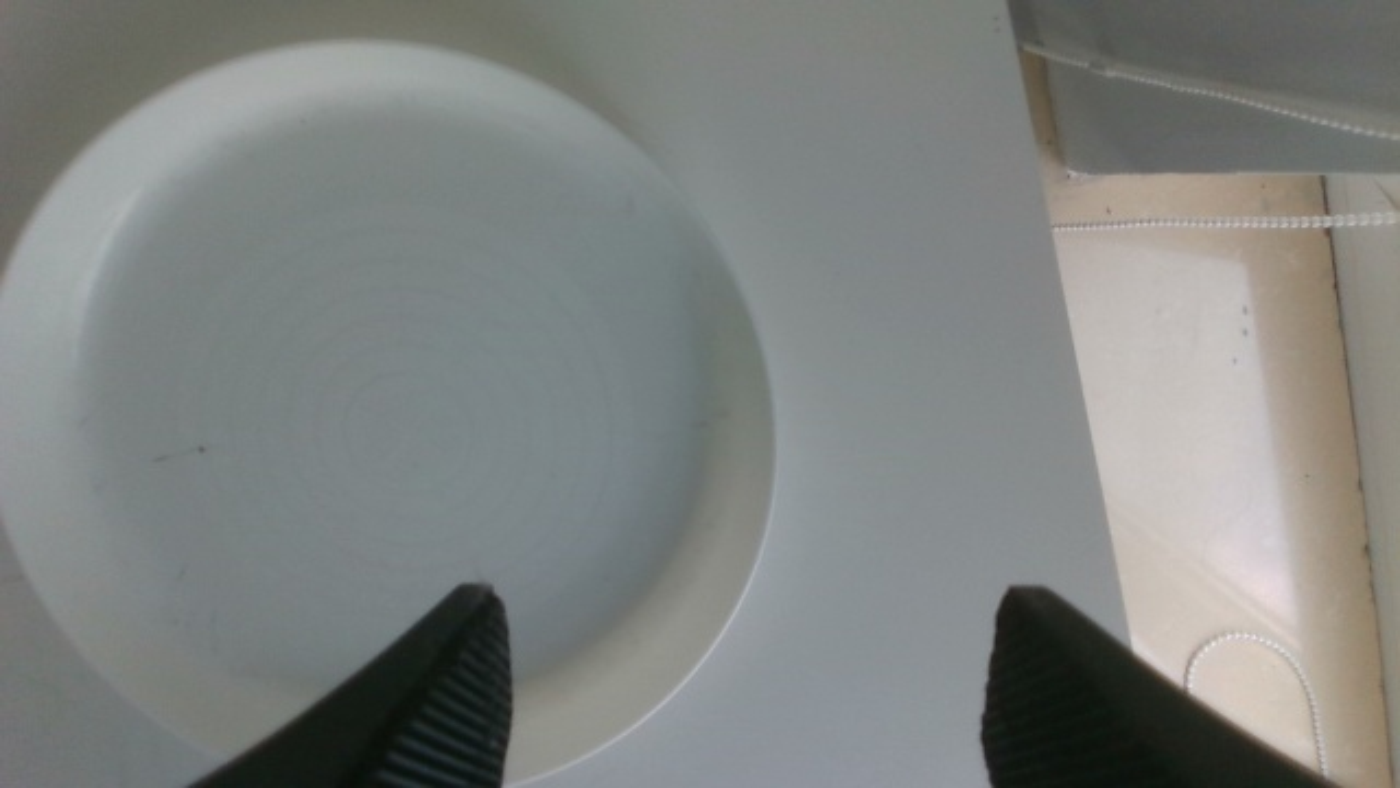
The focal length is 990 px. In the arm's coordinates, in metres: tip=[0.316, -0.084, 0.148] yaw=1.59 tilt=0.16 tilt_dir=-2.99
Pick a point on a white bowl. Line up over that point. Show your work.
White bowl: pixel (375, 373)
Where the gripper would land: (739, 408)
Error right in the image ≈ -0.092 m
Error up in the image ≈ 0.009 m
Image right, in the arm's axes = (cos(yaw), sin(yaw)) = (cos(1.59), sin(1.59)) = (-0.019, 1.000)
Image up, in the arm's axes = (-sin(yaw), cos(yaw)) = (-1.000, -0.019)
Move = error right × image right + error up × image up = -0.092 × (-0.019, 1.000) + 0.009 × (-1.000, -0.019) = (-0.007, -0.092) m
Target = tip + move = (0.316, -0.084) + (-0.007, -0.092) = (0.309, -0.176) m
Length of the move = √((-0.007)² + (-0.092)²) = 0.092 m
Already lined up (within 0.02 m)? 0.092 ≥ 0.02, so no
